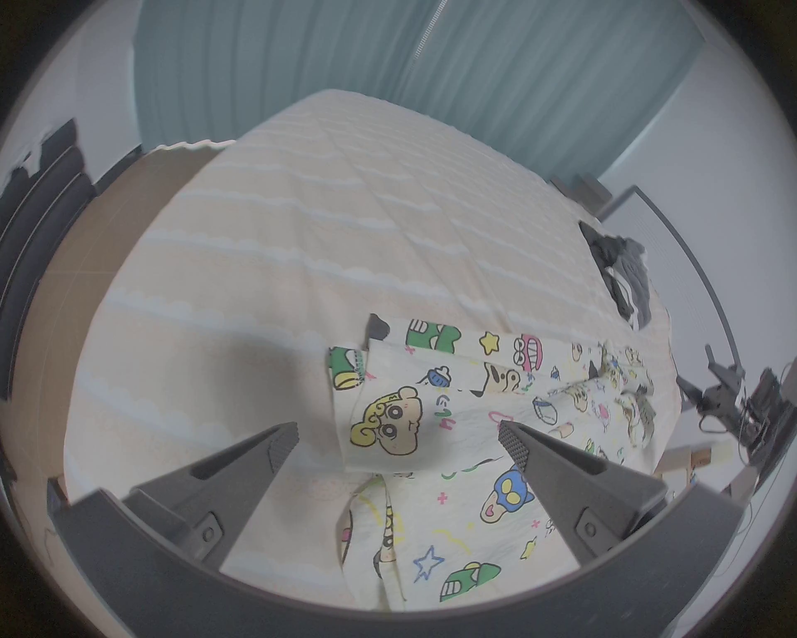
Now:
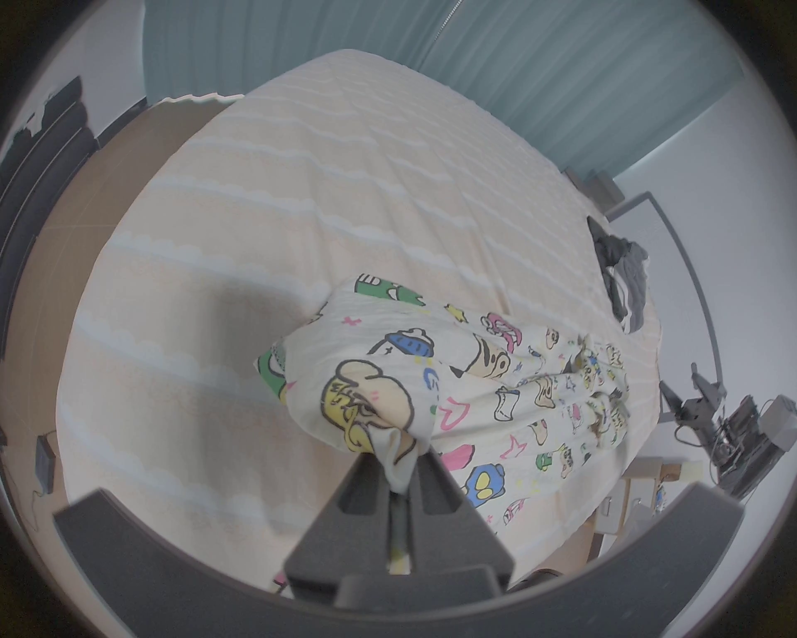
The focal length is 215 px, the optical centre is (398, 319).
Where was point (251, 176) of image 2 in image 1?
[238, 226]
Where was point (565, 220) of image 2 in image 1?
[558, 230]
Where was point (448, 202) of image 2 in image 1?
[437, 231]
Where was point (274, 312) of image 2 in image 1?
[266, 366]
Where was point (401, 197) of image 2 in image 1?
[389, 233]
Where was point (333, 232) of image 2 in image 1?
[322, 277]
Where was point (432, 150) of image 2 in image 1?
[416, 181]
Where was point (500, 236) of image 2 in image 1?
[495, 258]
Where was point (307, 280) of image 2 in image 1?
[298, 330]
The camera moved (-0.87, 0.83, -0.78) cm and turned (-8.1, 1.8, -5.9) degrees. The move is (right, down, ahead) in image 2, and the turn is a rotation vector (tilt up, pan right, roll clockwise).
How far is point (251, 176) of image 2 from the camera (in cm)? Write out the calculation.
Same point in image 1: (238, 226)
Lens distortion: too large to triangulate
Depth by eye ~ 16.3 cm
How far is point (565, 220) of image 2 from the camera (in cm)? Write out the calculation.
Same point in image 1: (558, 230)
Lens distortion: too large to triangulate
Depth by eye ~ 51.9 cm
